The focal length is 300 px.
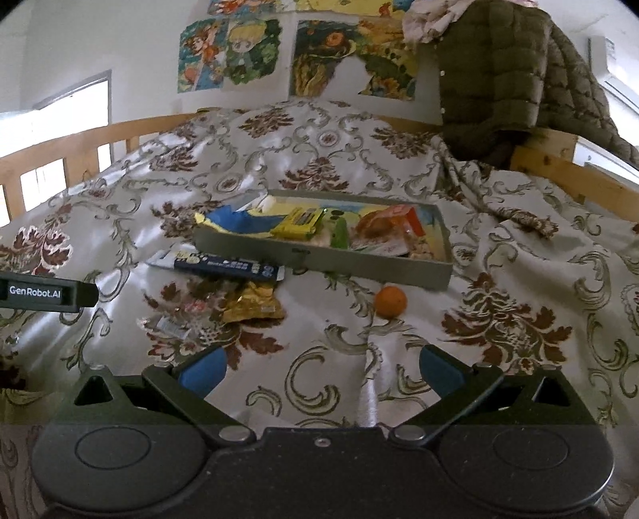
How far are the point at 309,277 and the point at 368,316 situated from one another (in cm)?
9.3

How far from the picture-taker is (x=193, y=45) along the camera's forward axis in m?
0.980

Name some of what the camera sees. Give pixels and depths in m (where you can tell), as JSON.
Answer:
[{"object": "gold foil packet", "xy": [254, 306], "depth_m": 0.311}, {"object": "olive quilted jacket", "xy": [511, 80], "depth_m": 0.542}, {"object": "dark blue packet", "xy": [228, 266], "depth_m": 0.347}, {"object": "wooden bed rail", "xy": [567, 172], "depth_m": 0.437}, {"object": "small orange fruit", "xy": [390, 302], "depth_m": 0.305}, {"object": "clear wrapper", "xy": [176, 325]}]

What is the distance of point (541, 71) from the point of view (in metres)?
0.485

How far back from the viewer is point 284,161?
69.8 centimetres

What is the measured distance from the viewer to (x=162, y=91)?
43.24 inches

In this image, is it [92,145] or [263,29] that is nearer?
[92,145]

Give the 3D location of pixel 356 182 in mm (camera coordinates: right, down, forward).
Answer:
(77, -219, 681)

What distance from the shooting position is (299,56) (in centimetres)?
100.7

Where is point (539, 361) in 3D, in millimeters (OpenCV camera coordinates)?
(216, 86, 232)

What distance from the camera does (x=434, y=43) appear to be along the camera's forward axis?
81.2 centimetres

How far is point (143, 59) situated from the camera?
1.000m

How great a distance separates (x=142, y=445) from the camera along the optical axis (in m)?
0.045

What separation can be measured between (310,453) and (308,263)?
32.2 cm

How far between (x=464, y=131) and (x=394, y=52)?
53.6cm

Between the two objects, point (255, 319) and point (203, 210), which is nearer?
point (255, 319)

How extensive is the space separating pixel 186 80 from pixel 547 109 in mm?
1438

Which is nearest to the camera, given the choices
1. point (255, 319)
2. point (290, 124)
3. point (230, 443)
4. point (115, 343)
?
point (230, 443)
